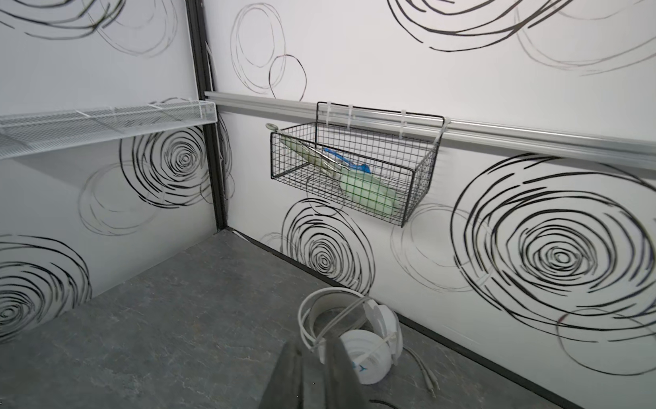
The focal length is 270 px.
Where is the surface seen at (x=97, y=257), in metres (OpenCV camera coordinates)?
(-0.606, 0.129, 0.665)

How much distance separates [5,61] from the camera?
1.486 feet

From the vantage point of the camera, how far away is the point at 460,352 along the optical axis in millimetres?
594

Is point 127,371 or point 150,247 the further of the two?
point 150,247

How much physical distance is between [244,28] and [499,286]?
800mm

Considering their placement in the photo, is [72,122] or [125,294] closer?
[72,122]

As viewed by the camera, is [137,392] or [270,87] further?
[270,87]

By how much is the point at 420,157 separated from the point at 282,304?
44.3cm

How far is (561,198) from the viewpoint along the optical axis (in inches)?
17.50

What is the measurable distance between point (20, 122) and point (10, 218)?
0.20 metres

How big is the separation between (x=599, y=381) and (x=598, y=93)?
0.45 meters

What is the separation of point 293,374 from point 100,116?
72.7 centimetres

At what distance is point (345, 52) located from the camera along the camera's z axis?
544mm

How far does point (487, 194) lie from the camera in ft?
1.64

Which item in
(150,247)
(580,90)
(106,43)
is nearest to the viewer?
(580,90)

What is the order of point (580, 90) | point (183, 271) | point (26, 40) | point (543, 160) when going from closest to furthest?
point (580, 90)
point (543, 160)
point (26, 40)
point (183, 271)

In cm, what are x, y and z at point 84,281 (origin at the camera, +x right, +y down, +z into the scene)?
(-62.8, 18.5, 65.1)

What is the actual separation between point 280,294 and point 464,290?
41.9cm

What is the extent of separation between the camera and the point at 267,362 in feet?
1.70

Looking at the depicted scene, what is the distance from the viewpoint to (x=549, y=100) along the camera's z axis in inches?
16.04

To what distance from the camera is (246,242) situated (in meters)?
0.86

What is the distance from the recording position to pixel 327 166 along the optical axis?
0.44 meters

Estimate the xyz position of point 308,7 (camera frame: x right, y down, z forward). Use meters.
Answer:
(-0.042, -0.391, 0.554)
